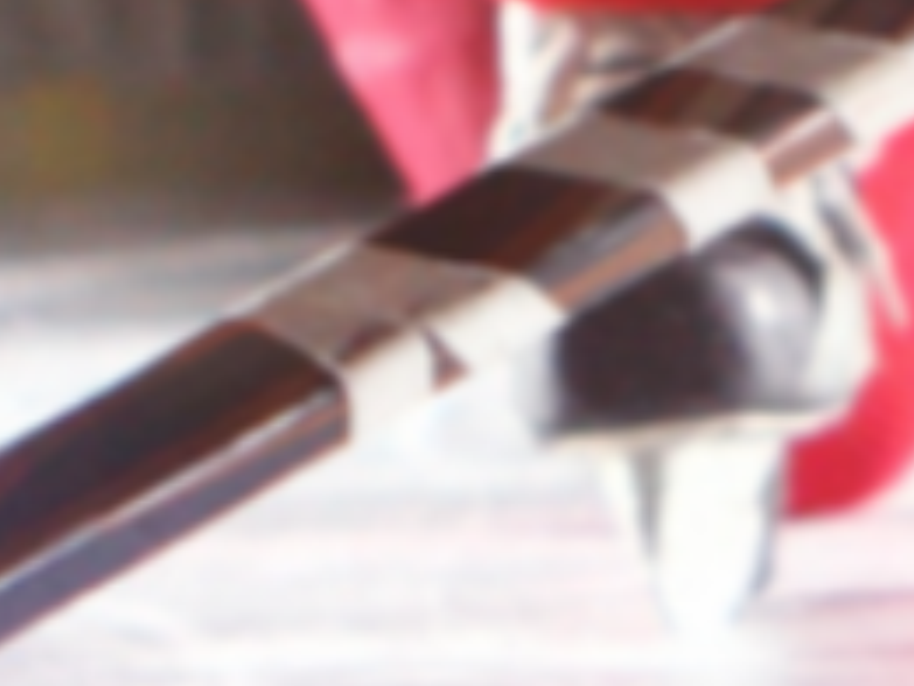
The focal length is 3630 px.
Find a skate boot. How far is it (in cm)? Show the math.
Position in the image: (691, 341)
Edge pixels: (621, 19), (747, 600)
Apparent span = √((747 − 621)² + (600 − 19)²) = 595 px
True span ≈ 18.8 cm
Depth = focal length × true span ÷ apparent span = 3630 × 18.8 ÷ 595 = 114.7 cm
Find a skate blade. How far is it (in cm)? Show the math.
Position in the image: (702, 523)
Edge pixels: (695, 439), (716, 631)
Apparent span = √((716 − 695)² + (631 − 439)²) = 193 px
True span ≈ 6.4 cm
Depth = focal length × true span ÷ apparent span = 3630 × 6.4 ÷ 193 = 120.4 cm
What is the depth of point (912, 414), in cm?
132.0
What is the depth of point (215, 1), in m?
1.422
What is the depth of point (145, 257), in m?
1.396
